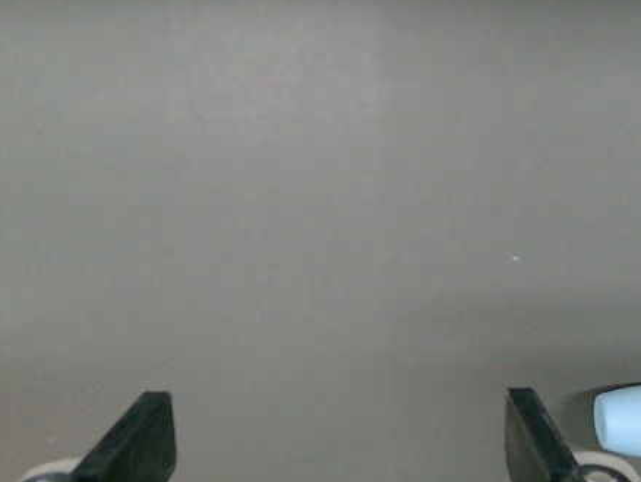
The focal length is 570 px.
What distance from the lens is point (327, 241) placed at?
1.971 ft

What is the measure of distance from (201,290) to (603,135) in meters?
0.45

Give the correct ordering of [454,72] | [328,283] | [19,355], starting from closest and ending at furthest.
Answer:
[454,72]
[328,283]
[19,355]

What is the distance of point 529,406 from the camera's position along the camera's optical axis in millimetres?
134

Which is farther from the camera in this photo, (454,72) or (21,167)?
(21,167)

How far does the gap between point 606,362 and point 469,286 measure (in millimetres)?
168

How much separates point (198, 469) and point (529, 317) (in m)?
0.40

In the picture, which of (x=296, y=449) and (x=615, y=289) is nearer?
(x=615, y=289)

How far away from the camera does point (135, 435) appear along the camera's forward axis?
13.4cm

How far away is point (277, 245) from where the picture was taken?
1.997 feet

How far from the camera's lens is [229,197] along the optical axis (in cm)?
60.9

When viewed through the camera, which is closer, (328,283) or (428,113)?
(428,113)

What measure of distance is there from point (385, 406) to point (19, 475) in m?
0.42

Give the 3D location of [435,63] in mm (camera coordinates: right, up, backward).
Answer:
(117, 180, -559)

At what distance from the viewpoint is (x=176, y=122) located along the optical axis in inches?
23.80

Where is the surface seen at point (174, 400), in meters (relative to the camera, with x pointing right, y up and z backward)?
(-0.158, -0.174, -0.651)

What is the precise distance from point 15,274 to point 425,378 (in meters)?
0.46

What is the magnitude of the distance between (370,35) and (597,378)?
431 mm

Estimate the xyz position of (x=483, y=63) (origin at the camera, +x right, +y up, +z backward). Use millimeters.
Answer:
(165, 179, -552)

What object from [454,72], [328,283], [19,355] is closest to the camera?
[454,72]

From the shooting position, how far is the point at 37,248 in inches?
25.49

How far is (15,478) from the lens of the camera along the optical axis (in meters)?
0.69

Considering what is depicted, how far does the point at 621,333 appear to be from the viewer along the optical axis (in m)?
0.57
